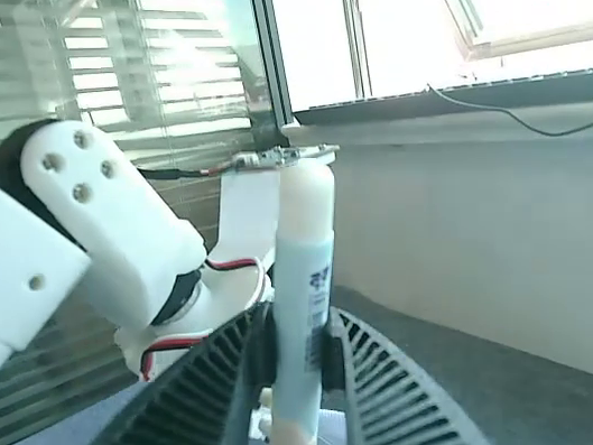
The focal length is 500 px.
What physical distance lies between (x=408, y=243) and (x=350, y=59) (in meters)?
0.34

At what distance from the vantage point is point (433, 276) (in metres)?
0.63

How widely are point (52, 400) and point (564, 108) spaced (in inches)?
25.95

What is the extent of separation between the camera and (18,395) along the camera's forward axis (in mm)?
630

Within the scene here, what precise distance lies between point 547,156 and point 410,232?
0.21m

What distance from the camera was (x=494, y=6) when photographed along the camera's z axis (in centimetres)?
85.4

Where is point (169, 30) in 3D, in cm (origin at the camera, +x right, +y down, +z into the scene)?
(-17.0, -25.9, 69.6)

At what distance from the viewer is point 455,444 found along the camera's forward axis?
0.08m

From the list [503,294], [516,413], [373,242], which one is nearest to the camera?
[516,413]

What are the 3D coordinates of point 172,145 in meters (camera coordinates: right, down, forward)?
(-0.171, -0.107, 0.712)

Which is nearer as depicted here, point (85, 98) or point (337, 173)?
point (85, 98)

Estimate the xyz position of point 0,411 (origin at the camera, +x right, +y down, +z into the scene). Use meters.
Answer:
(-0.347, 0.223, 0.619)

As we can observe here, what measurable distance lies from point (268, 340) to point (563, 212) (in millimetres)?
433

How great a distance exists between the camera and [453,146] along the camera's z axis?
0.54 m

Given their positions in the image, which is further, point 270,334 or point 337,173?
point 337,173

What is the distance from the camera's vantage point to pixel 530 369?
1.691ft

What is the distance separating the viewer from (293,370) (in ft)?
0.40

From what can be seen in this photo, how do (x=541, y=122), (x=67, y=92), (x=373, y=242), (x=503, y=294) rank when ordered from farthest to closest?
(x=373, y=242)
(x=67, y=92)
(x=503, y=294)
(x=541, y=122)

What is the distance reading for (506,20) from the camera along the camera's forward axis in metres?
0.85

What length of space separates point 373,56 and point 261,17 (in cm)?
20.8

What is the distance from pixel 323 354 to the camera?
0.12 metres

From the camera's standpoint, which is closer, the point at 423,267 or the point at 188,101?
the point at 423,267

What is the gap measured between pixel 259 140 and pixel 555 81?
0.46 m
